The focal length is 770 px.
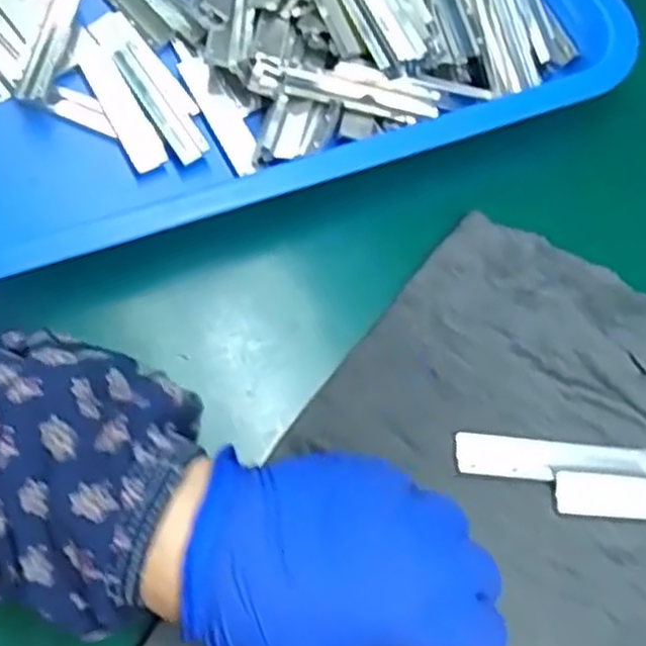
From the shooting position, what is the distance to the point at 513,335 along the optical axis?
38.0 centimetres

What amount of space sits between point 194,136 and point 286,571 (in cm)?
22.5

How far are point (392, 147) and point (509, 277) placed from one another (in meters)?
0.08

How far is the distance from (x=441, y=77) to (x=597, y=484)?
0.21 m

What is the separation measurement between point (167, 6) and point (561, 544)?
337 millimetres

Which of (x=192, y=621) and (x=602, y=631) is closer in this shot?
(x=192, y=621)

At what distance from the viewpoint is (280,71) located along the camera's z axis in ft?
1.30

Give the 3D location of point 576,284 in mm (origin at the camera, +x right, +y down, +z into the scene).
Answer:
(119, -20, 396)

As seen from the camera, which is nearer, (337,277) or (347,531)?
(347,531)

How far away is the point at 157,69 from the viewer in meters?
0.40

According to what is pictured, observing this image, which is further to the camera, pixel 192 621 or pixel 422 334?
pixel 422 334

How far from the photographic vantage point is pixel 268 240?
0.37 meters

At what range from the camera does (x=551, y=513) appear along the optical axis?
13.82 inches

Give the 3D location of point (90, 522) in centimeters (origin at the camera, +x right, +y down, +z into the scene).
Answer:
(-7.7, 6.5, 24.8)

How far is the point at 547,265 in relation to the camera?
0.40 m

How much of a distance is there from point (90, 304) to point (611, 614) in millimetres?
256

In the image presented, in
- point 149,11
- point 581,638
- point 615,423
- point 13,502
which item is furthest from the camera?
point 149,11

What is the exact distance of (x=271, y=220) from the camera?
365mm

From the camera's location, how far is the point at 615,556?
0.35 meters

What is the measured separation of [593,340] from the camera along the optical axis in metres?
0.39

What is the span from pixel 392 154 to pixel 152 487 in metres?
0.20

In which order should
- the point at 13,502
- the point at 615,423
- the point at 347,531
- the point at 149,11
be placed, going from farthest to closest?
the point at 149,11, the point at 615,423, the point at 347,531, the point at 13,502

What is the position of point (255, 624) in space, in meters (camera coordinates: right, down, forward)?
(-0.023, 0.096, 0.253)
